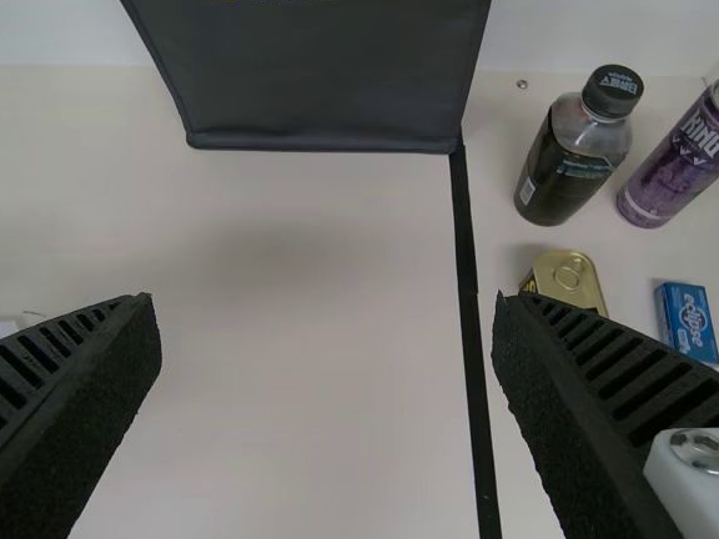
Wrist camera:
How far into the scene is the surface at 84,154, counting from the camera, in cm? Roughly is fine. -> 54 centimeters
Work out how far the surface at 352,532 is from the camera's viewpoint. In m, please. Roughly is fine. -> 0.38 meters
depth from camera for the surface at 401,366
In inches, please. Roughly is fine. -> 17 inches
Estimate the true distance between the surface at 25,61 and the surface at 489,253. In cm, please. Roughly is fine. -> 59 centimeters
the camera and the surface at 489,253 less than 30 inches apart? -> yep
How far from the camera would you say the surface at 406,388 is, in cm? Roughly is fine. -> 43 centimeters
